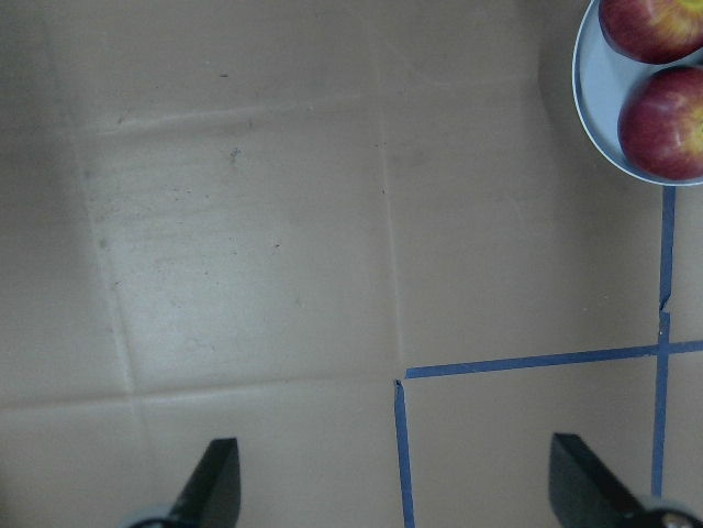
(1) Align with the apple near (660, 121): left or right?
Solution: right
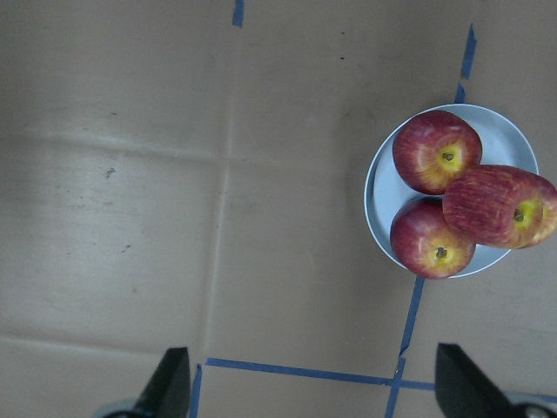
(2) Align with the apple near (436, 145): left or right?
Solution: right
